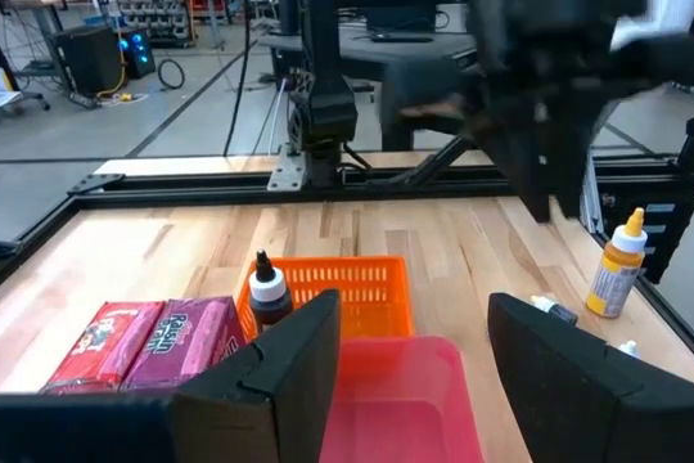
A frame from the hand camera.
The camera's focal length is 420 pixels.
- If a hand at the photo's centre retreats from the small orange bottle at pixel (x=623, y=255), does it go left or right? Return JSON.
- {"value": "left"}
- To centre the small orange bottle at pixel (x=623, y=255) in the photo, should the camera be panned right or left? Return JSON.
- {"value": "right"}
